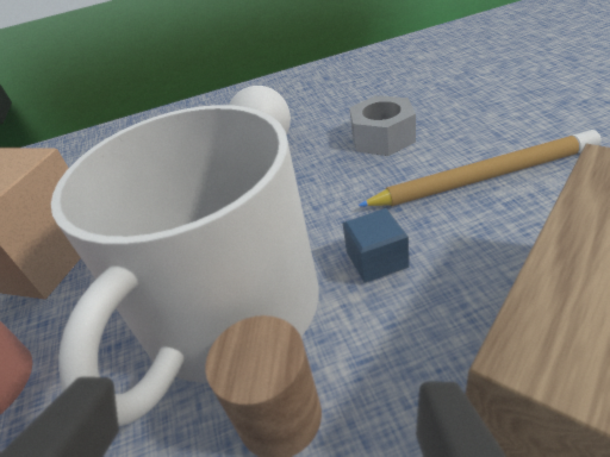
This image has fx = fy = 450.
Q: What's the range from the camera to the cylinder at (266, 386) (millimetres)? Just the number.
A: 133
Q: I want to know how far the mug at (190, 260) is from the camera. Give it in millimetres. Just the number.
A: 138
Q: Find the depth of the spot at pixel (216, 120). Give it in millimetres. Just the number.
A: 195
